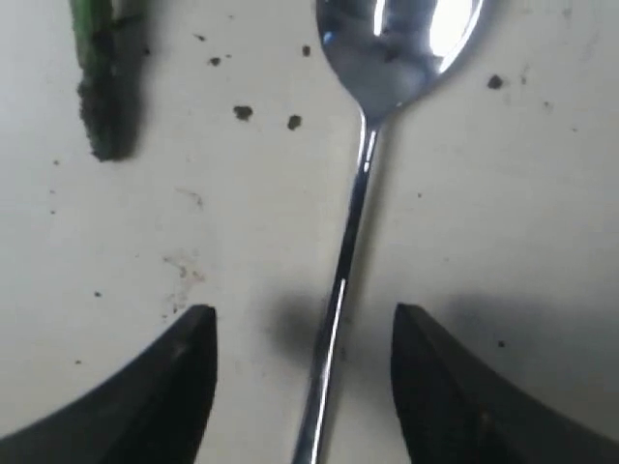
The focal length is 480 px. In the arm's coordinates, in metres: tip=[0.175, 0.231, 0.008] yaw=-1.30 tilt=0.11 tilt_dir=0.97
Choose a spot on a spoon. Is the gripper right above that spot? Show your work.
Spoon: pixel (372, 145)
Spot straight below the gripper: (309, 306)
Gap right in the picture ≈ 0.015 m
Gap up in the picture ≈ 0.048 m
Picture right, in the arm's axes = (cos(yaw), sin(yaw)) = (cos(-1.30), sin(-1.30)) = (0.267, -0.964)
Picture up, in the arm's axes = (-sin(yaw), cos(yaw)) = (0.964, 0.267)
Move = gap right × picture right + gap up × picture up = 0.015 × (0.267, -0.964) + 0.048 × (0.964, 0.267) = (0.050, -0.002) m
Goal = tip + move = (0.175, 0.231) + (0.050, -0.002) = (0.225, 0.229) m
Distance to move = √(0.050² + (-0.002)²) = 0.050 m
Lined up (within 0.02 m)? 0.050 ≥ 0.02, so no
